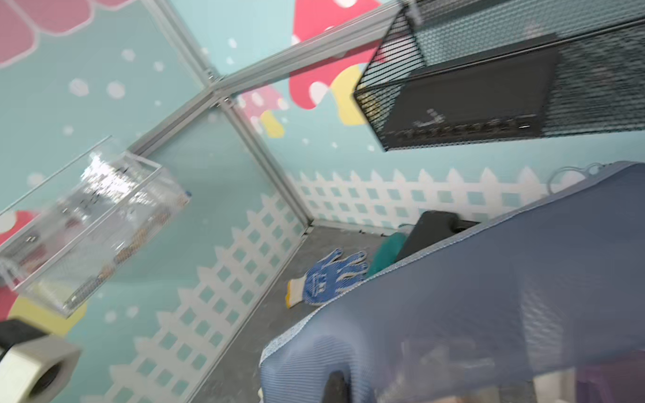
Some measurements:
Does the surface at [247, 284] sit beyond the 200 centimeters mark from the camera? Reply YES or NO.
NO
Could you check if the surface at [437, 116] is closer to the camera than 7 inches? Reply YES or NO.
NO
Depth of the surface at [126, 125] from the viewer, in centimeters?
68.0 centimeters
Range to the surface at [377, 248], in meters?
0.735 meters
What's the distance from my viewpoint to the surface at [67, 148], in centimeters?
61.9 centimeters
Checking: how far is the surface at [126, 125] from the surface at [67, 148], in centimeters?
10.4 centimeters
